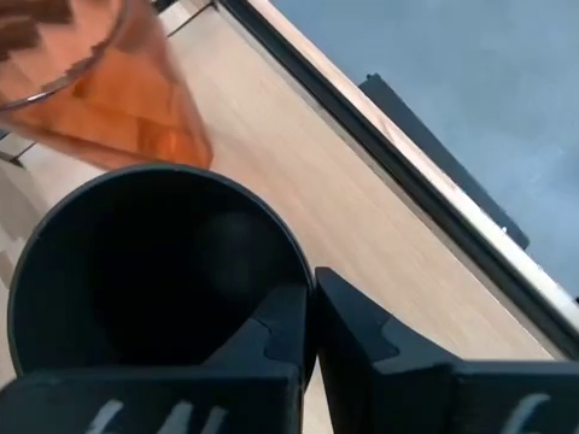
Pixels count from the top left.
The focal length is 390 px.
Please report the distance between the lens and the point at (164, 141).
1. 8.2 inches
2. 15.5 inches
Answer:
1. 8.2 inches
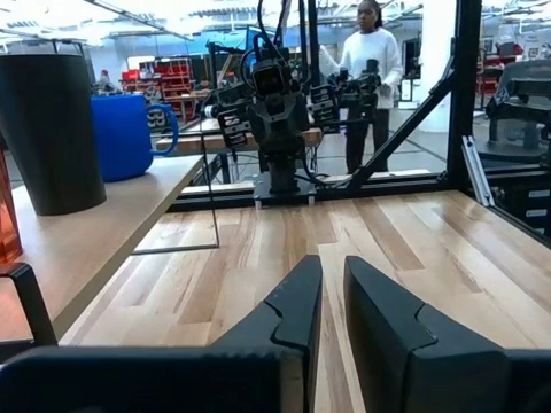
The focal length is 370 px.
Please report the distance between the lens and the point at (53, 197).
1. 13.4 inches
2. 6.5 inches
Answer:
1. 13.4 inches
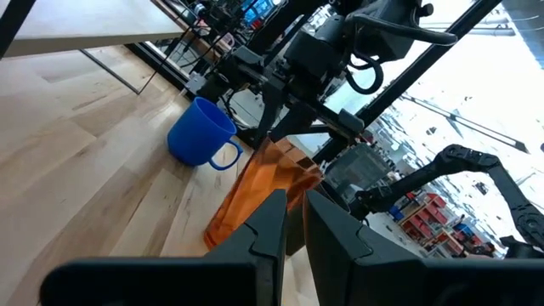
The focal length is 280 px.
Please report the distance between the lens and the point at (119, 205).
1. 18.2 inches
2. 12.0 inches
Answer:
2. 12.0 inches
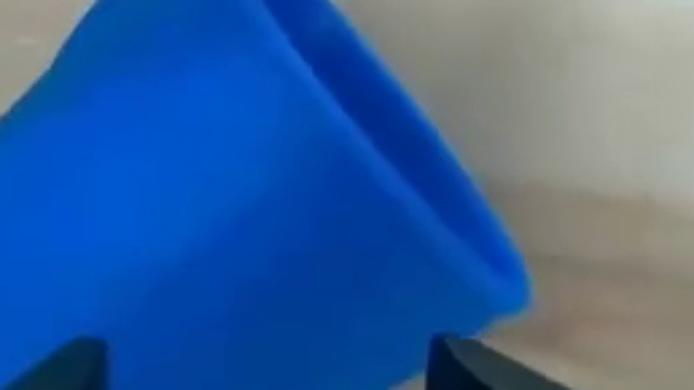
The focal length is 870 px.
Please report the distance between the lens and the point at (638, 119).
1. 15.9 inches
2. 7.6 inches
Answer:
2. 7.6 inches
